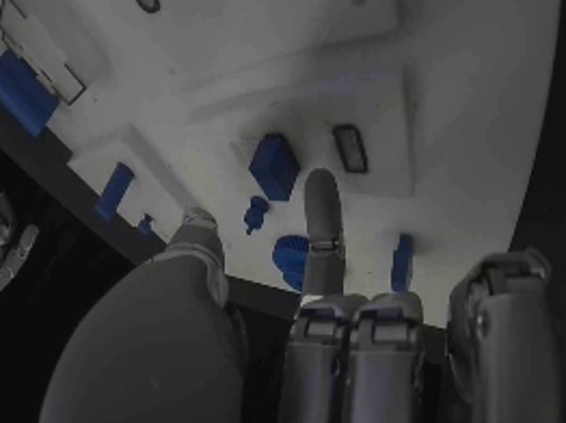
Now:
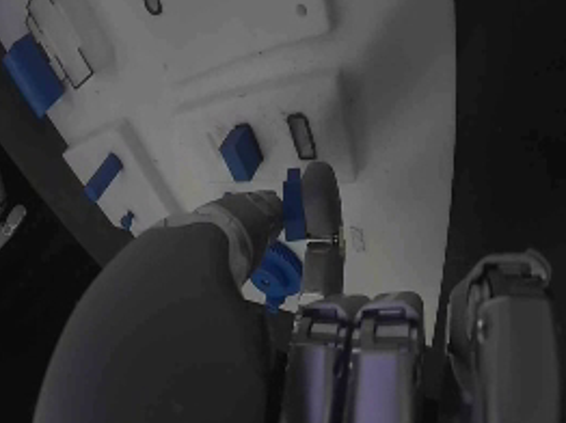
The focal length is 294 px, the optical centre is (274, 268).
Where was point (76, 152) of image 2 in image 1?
[82, 161]
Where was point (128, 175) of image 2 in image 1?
[142, 184]
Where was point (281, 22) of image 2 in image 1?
[327, 14]
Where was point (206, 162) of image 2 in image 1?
[230, 171]
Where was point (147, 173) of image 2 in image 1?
[163, 181]
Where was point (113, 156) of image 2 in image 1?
[122, 166]
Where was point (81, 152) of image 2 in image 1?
[87, 162]
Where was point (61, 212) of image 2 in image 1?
[76, 211]
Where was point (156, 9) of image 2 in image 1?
[152, 6]
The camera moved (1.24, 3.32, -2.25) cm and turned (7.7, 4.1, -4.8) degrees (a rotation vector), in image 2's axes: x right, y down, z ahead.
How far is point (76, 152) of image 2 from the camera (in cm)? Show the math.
Match in image 1: (82, 161)
Lens distortion: too large to triangulate
Depth by eye ≈ 26.1 cm
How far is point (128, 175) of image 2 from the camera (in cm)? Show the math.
Match in image 1: (142, 184)
Lens distortion: too large to triangulate
Depth by eye ≈ 24.6 cm
